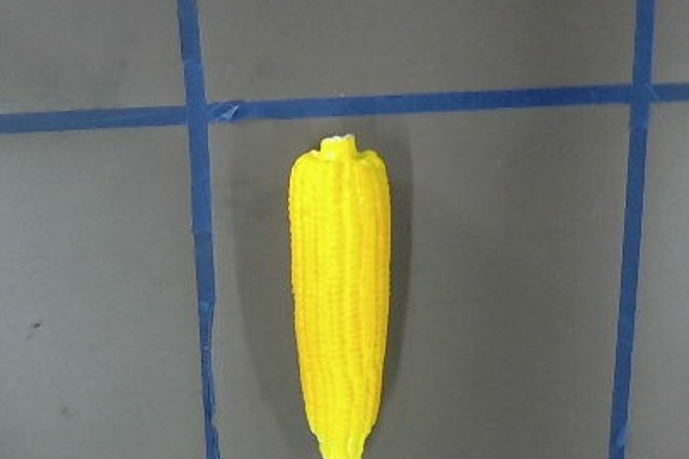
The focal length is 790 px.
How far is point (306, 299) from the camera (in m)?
0.397
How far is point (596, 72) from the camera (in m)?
0.415
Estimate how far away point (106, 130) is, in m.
0.405
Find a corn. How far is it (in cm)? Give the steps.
Location: (340, 212)
Edge pixels: (295, 308), (387, 308)
Apparent size = 387 − 295 = 92 px
Actual size ≈ 4.6 cm
Depth = focal length × actual size ÷ apparent size = 790 × 4.6 ÷ 92 = 39.5 cm
